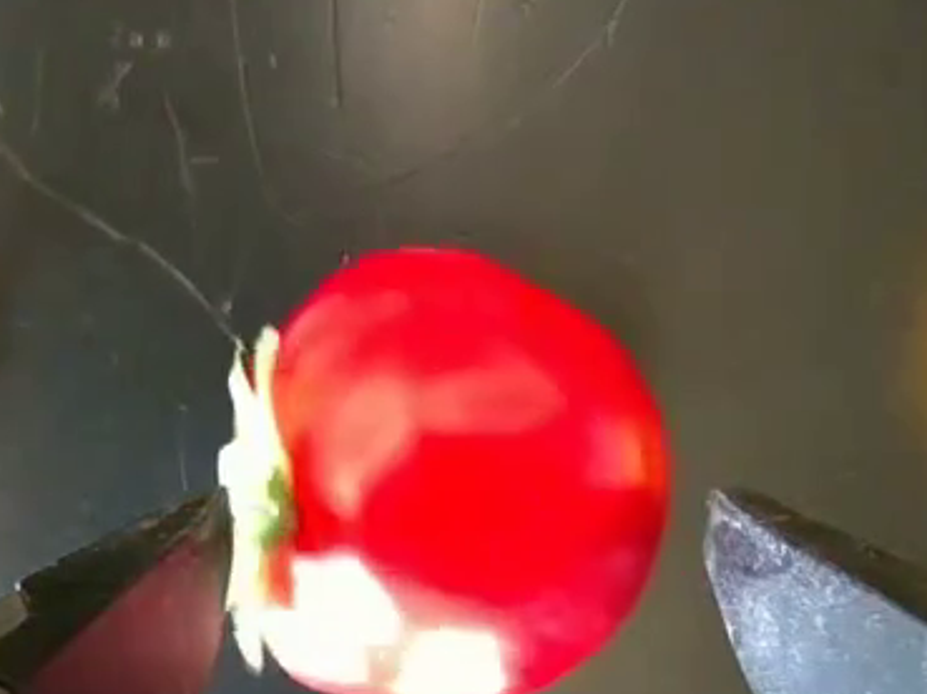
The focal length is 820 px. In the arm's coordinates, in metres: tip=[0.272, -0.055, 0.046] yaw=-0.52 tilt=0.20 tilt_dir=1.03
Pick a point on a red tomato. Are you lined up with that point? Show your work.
Red tomato: pixel (450, 481)
Spot straight below the gripper: (479, 528)
Gap right in the image ≈ -0.004 m
Gap up in the image ≈ 0.008 m
Image right, in the arm's axes = (cos(yaw), sin(yaw)) = (cos(-0.52), sin(-0.52)) = (0.868, -0.497)
Image up, in the arm's axes = (-sin(yaw), cos(yaw)) = (0.497, 0.868)
Move = gap right × image right + gap up × image up = -0.004 × (0.868, -0.497) + 0.008 × (0.497, 0.868) = (0.001, 0.009) m
New position = tip + move = (0.272, -0.055) + (0.001, 0.009) = (0.273, -0.046) m
Distance to move = √(0.001² + 0.009²) = 0.009 m
Lined up (within 0.02 m)? 0.009 < 0.02, so yes
